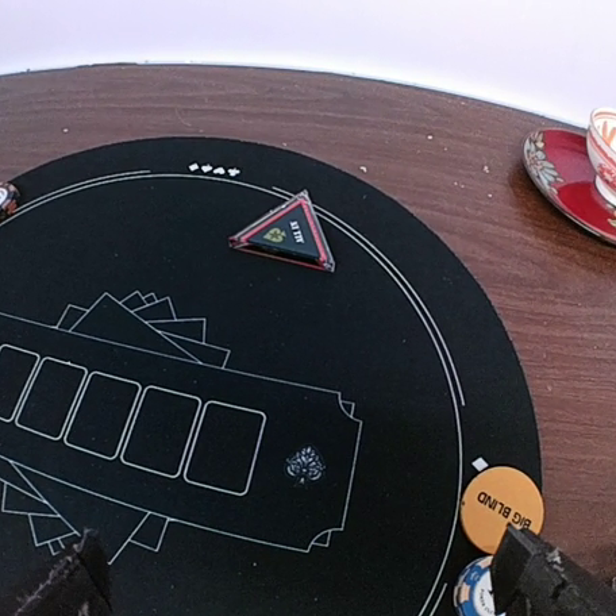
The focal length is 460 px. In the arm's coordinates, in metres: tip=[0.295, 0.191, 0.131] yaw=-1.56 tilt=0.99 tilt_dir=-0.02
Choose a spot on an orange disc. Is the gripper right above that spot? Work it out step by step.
Orange disc: pixel (503, 496)
Going straight down, the gripper lands at: (296, 577)
Error right in the image ≈ 0.108 m
Error up in the image ≈ 0.034 m
Image right, in the arm's axes = (cos(yaw), sin(yaw)) = (cos(-1.56), sin(-1.56)) = (0.011, -1.000)
Image up, in the arm's axes = (-sin(yaw), cos(yaw)) = (1.000, 0.011)
Move = error right × image right + error up × image up = 0.108 × (0.011, -1.000) + 0.034 × (1.000, 0.011) = (0.035, -0.108) m
New position = tip + move = (0.295, 0.191) + (0.035, -0.108) = (0.330, 0.083) m
Distance to move = √(0.035² + (-0.108)²) = 0.114 m
Lined up (within 0.02 m)? 0.114 ≥ 0.02, so no
